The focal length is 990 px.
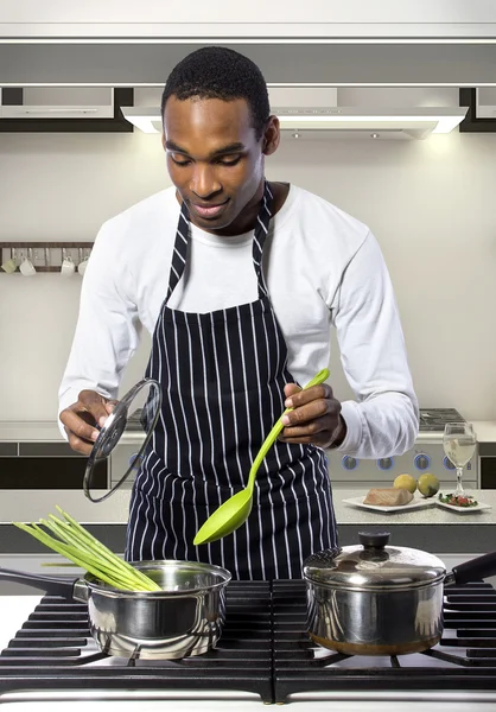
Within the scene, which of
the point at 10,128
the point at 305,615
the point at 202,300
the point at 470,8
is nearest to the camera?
the point at 305,615

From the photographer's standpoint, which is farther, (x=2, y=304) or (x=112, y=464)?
(x=2, y=304)

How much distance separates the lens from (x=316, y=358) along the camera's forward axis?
6.19 ft

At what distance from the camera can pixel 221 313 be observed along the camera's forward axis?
181cm

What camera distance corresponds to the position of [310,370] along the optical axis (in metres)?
1.88

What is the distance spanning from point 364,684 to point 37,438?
309 cm

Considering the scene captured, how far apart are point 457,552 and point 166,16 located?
4.98ft

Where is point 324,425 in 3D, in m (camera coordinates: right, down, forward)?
(0.11, 0.10, 1.43)

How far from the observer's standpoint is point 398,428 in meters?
1.73

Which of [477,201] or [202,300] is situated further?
[477,201]

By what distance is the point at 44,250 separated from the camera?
4.54 m

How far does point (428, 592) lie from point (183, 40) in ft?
5.91

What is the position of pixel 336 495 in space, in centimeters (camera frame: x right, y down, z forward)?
(25, 39, 279)

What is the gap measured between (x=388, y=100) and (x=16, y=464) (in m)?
2.03

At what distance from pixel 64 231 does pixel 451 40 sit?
8.05 ft

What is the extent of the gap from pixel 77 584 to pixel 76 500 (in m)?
1.46

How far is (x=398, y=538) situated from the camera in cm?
238

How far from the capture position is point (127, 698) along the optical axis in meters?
1.07

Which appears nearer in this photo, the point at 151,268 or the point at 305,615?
the point at 305,615

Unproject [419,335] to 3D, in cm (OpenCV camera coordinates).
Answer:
(79, -10, 456)

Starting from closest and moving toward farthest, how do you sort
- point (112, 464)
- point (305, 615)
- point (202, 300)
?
point (305, 615), point (202, 300), point (112, 464)

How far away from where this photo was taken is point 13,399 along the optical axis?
15.1 feet

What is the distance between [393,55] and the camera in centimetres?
262
